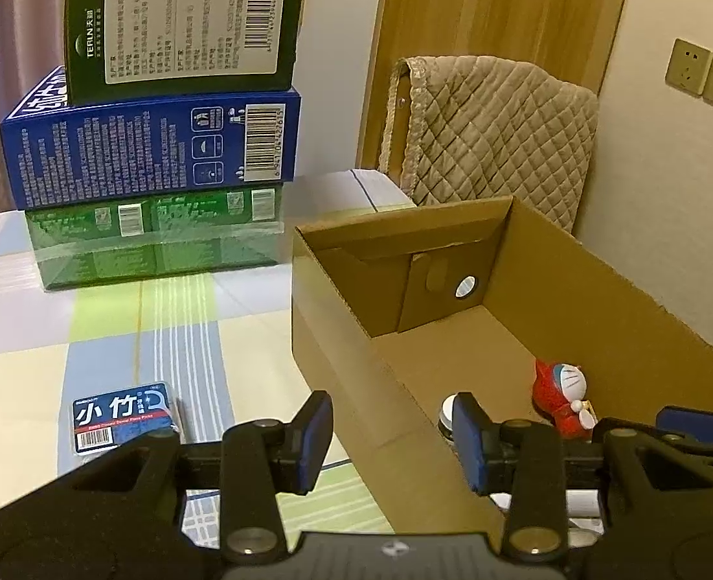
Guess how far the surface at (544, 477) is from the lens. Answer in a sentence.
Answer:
I'd estimate 3.0 inches.
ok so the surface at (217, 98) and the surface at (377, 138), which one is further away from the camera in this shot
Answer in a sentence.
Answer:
The surface at (377, 138) is deeper.
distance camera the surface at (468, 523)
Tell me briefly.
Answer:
7.6 inches.
